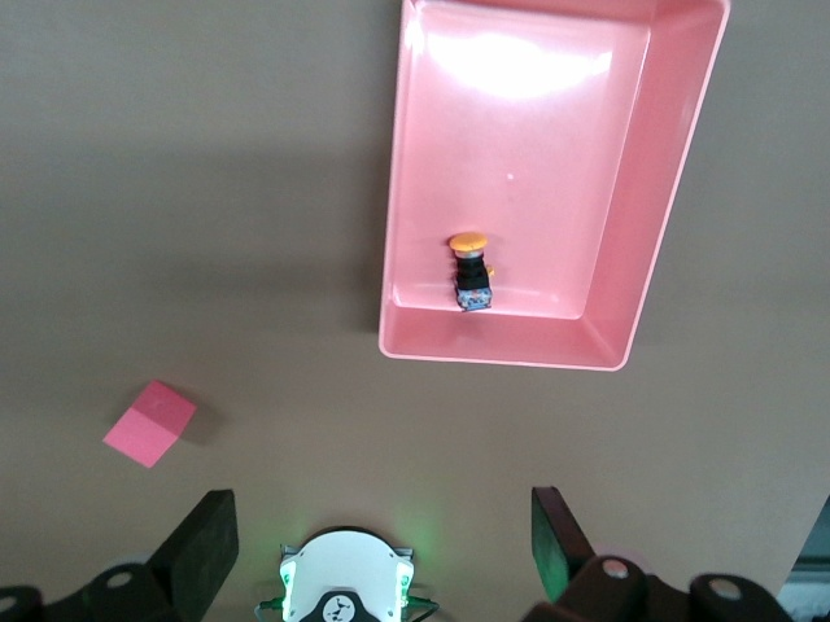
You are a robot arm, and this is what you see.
Prompt: tell me up or down in the wrist image to point at the pink bin at (546,113)
Response: up

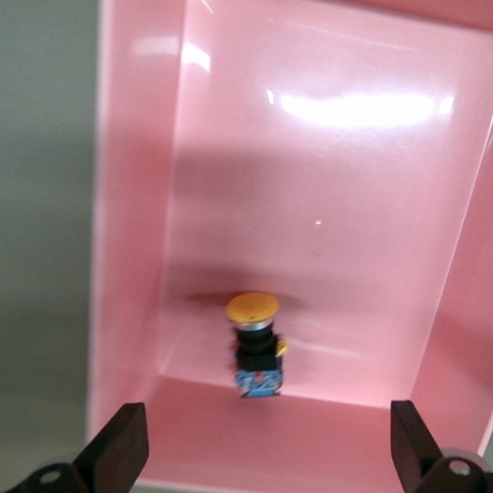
Prompt: tell me up or down in the wrist image to point at the pink bin at (374,163)
Response: up

